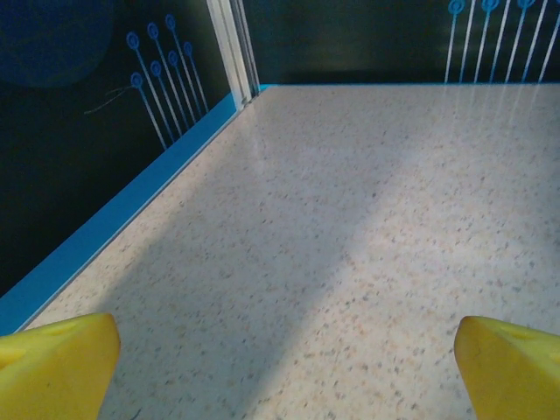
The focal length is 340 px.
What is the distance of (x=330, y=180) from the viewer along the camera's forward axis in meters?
0.335

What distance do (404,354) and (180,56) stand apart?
455 mm

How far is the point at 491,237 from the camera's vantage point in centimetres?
24.8

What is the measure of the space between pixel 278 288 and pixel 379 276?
0.236 feet

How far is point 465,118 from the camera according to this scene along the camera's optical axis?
379 millimetres

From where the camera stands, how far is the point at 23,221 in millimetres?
319

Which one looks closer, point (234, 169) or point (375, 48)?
point (234, 169)

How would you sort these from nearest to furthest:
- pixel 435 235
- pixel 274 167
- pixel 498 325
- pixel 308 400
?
pixel 498 325 → pixel 308 400 → pixel 435 235 → pixel 274 167

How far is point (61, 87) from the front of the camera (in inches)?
13.11

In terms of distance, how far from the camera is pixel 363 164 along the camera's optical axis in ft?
1.135

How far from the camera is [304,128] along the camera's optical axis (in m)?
0.428

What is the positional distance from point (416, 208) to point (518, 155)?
123mm

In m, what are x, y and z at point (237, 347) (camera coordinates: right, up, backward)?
(-0.027, -0.088, -0.217)

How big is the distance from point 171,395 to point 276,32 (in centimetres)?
51.5

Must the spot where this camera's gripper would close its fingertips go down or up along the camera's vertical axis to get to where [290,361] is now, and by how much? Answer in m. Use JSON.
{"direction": "down", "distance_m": 0.057}

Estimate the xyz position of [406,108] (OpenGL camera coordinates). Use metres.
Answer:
(0.157, 0.125, -0.421)

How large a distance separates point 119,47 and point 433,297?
40.4 cm

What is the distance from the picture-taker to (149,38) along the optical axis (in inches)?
16.41

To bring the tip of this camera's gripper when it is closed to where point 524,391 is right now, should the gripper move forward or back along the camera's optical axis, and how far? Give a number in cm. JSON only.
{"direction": "back", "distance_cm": 2.6}

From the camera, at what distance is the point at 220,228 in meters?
0.309

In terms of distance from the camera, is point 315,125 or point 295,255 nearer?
point 295,255

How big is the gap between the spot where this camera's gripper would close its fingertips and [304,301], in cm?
14.6

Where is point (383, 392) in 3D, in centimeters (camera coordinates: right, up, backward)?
(5.6, -9.9, -18.2)

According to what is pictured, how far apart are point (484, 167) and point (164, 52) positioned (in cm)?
40.0

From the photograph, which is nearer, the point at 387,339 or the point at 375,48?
the point at 387,339

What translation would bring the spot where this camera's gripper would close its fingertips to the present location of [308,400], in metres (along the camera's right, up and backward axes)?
(0.014, -0.071, -0.093)

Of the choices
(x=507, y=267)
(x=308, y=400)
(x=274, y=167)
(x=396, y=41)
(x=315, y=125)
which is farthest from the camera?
(x=396, y=41)
